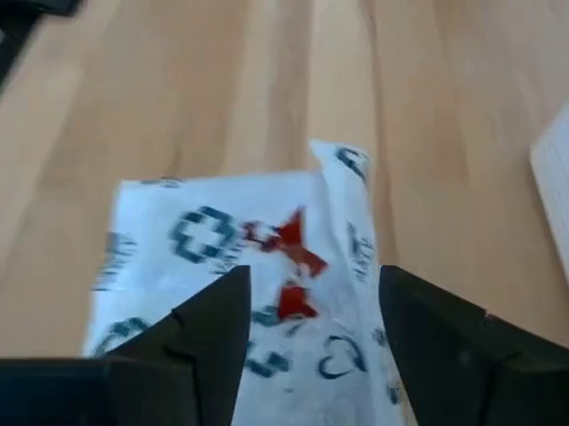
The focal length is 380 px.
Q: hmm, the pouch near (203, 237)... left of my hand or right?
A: left
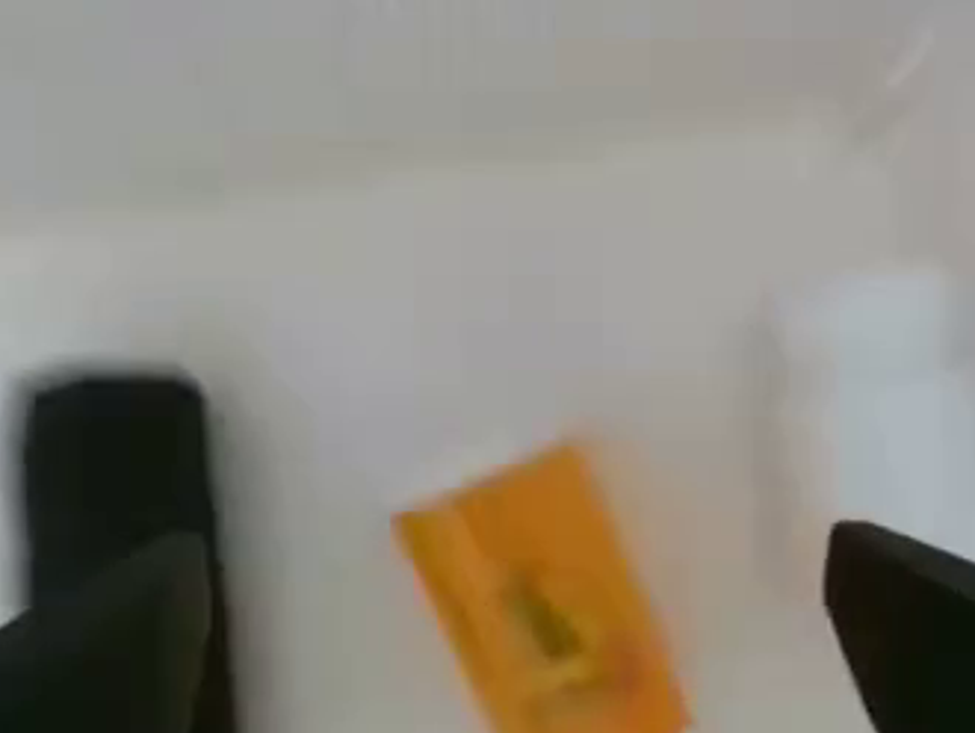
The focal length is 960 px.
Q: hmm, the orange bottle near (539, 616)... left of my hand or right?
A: right
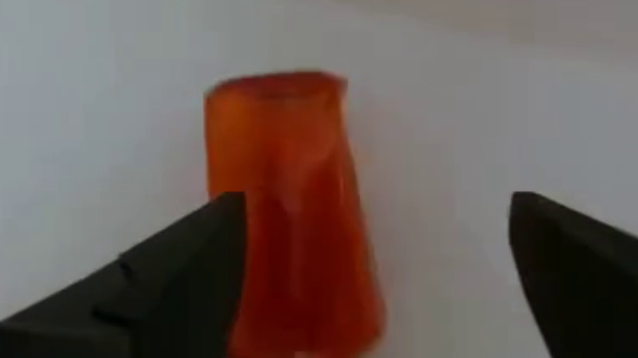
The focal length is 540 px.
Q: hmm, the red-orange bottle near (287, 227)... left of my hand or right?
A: left
